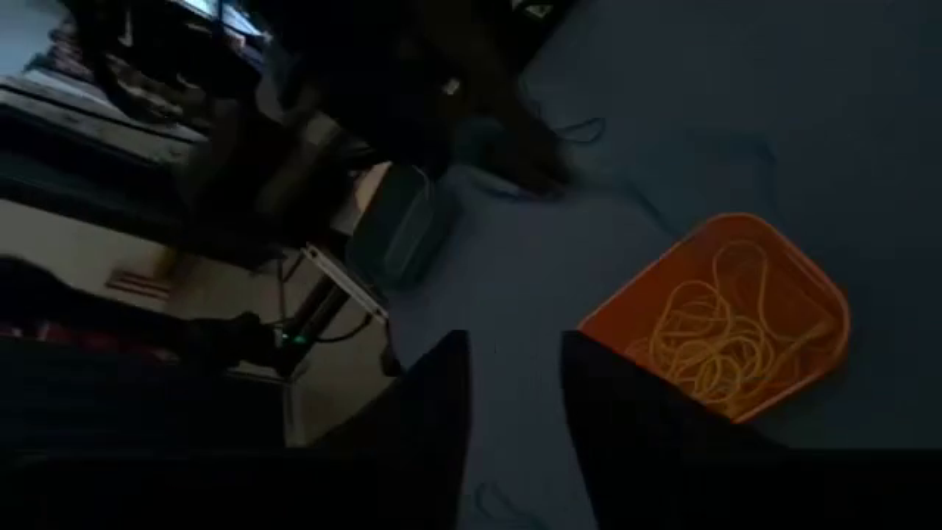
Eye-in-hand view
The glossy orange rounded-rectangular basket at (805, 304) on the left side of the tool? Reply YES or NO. NO
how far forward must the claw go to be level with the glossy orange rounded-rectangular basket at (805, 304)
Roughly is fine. Around 17 centimeters forward.
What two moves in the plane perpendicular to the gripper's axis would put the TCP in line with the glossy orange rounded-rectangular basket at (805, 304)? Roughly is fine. Move 19 centimeters right and 7 centimeters down.
